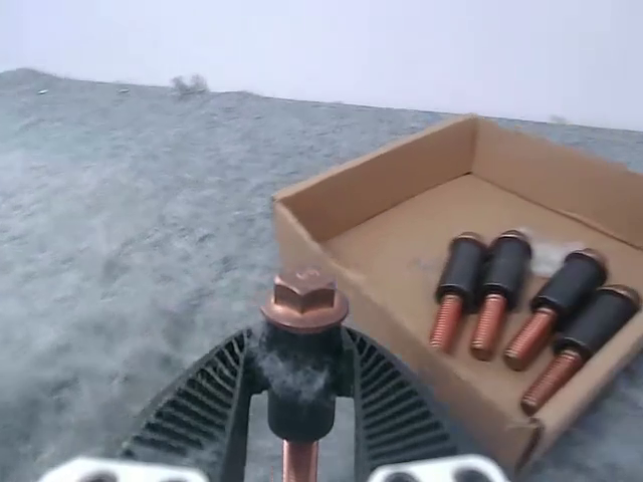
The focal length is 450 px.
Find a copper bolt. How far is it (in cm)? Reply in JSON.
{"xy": [527, 343], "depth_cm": 18.6}
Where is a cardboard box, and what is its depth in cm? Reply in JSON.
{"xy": [376, 220], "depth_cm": 27.1}
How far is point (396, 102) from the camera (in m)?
0.405
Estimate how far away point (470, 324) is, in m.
0.207
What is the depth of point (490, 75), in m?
0.361
